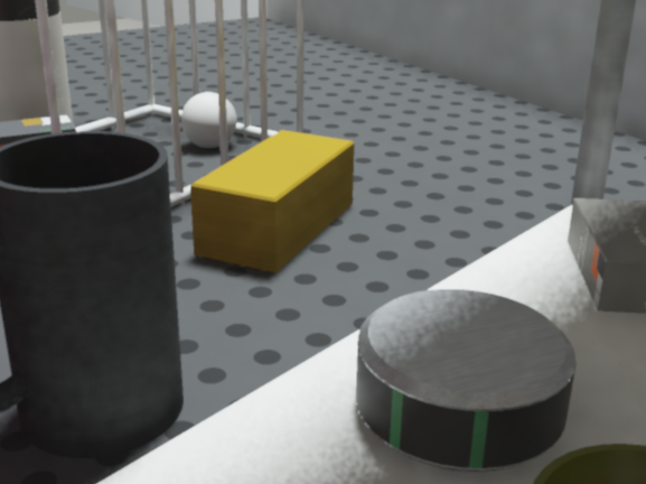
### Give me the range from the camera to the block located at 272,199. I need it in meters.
0.446

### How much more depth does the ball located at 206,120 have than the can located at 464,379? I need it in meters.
0.328

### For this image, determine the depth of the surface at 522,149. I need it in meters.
0.667

